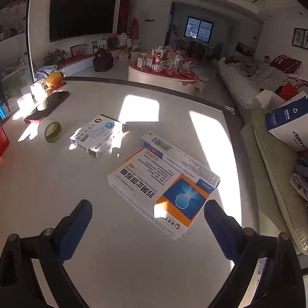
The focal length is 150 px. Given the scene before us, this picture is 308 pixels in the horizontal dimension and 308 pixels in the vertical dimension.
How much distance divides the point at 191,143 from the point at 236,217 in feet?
0.554

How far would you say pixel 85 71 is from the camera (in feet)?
6.569

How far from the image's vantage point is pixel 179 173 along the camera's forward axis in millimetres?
190

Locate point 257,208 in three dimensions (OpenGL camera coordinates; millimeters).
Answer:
(194, -98, -206)

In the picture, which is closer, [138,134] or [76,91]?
[138,134]

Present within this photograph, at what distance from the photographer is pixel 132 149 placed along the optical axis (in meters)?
0.255

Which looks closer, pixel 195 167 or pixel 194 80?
pixel 195 167

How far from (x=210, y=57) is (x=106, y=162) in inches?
235.59

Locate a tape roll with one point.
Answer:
[50, 129]

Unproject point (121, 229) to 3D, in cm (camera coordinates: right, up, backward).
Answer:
(-4.1, -9.4, -16.2)

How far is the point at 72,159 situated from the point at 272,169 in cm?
70.3

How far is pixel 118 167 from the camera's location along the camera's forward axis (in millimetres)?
185

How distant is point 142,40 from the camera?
139.40 inches

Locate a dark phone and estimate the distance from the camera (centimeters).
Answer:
(47,106), 30.2 centimeters

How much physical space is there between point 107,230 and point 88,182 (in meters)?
0.078

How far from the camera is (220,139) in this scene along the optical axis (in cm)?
31.9

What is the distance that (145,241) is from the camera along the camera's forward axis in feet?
0.511

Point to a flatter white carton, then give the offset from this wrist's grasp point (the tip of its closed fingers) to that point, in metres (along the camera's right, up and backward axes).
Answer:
(186, 159), offset (0.050, 0.034, -0.076)

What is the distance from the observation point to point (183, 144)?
0.936 feet

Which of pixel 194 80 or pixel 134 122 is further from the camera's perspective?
pixel 194 80

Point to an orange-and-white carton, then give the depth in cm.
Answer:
[160, 189], 17.1 cm

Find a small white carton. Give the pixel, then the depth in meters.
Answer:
(96, 136), 0.243 meters
